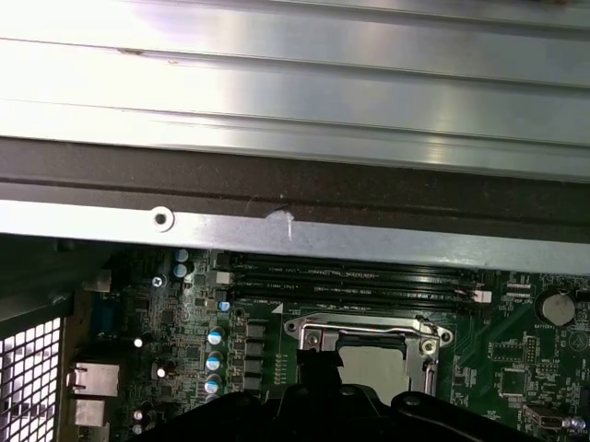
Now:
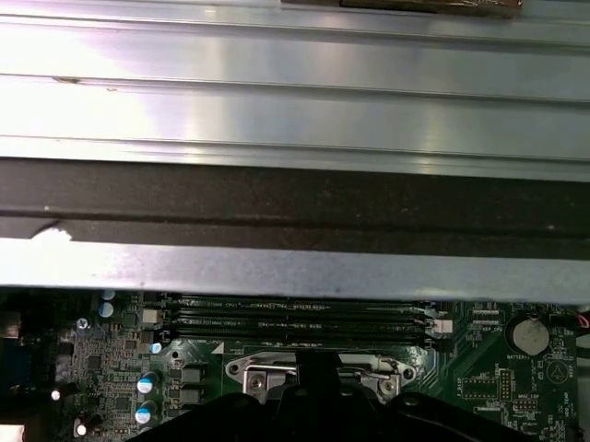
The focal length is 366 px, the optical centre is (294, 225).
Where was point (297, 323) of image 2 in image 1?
[349, 289]
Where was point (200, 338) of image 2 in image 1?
[262, 298]
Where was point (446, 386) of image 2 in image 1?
[479, 349]
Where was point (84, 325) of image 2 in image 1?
[159, 283]
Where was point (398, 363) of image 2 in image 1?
[438, 327]
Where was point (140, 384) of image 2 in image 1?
[211, 336]
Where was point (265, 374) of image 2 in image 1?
[321, 332]
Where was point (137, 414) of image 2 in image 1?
[208, 362]
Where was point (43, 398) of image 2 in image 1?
[124, 345]
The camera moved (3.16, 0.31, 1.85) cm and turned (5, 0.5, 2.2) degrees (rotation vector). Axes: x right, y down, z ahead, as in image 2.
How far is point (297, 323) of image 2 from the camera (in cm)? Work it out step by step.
Match in image 1: (349, 289)
Lens distortion: small
Corrected for the turn = (349, 289) rotated by (-5, -0.5, -2.2) degrees = (350, 320)
Parallax in x = 350 - 297 = 53 px
Pixels from centre = 350 - 294 = 56 px
Depth = (focal length * move right - pixels from centre * move ahead) / parallax = (366 * 3.16 - 56 * 1.85) / 53 = (1156.56 - 103.6) / 53 = 1052.96 / 53 = 19.9 cm
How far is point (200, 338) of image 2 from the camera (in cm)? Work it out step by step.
Match in image 1: (262, 298)
Lens distortion: small
Corrected for the turn = (262, 298) rotated by (-5, -0.5, -2.2) degrees = (262, 333)
Parallax in x = 262 - 200 = 62 px
Pixels from centre = 262 - 294 = -32 px
Depth = (focal length * move right - pixels from centre * move ahead) / parallax = (366 * 3.16 - (-32) * 1.85) / 62 = (1156.56 - (-59.2)) / 62 = 1215.76 / 62 = 19.6 cm
